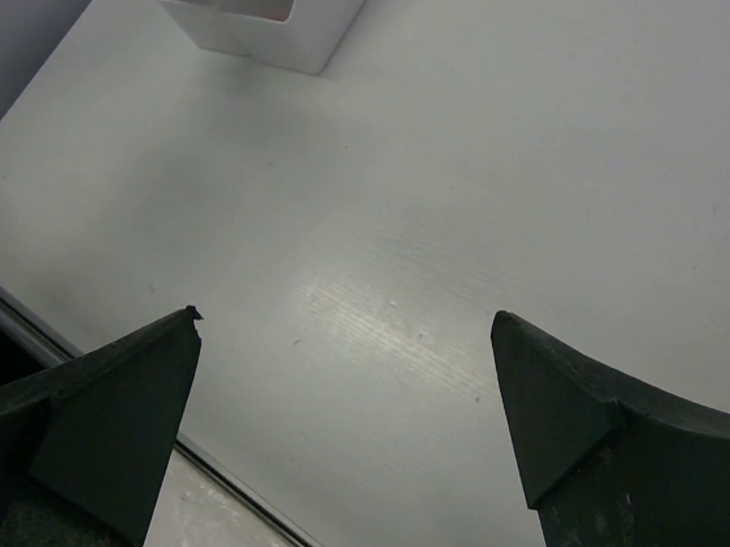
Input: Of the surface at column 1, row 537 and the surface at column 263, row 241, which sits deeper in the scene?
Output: The surface at column 263, row 241.
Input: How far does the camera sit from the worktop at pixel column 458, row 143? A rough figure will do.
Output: 422 millimeters.
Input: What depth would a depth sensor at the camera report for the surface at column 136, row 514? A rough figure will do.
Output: 112 millimeters.
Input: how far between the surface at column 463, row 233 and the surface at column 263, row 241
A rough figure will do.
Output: 175 millimeters.
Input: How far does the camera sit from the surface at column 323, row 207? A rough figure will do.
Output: 444 millimeters.
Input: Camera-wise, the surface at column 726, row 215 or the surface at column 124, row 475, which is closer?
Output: The surface at column 124, row 475.
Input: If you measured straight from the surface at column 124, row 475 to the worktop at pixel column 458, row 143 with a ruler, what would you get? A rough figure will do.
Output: 372 millimeters.
